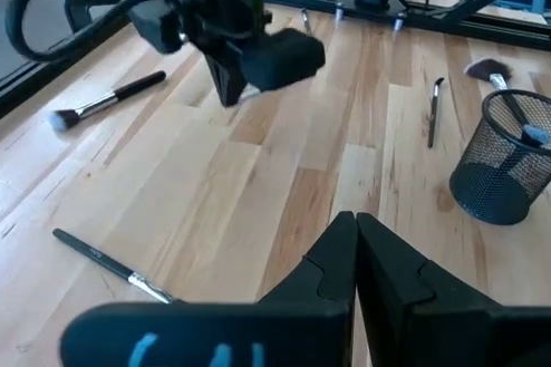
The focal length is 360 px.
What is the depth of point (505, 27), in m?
0.667
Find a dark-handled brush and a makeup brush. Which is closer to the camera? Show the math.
Dark-handled brush: at (122, 271), depth ≈ 27.2 cm
Makeup brush: at (65, 117), depth ≈ 37.2 cm
Comparison: 27.2 < 37.2
Closer to the camera: dark-handled brush
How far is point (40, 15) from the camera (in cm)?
240.2
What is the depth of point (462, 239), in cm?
33.1
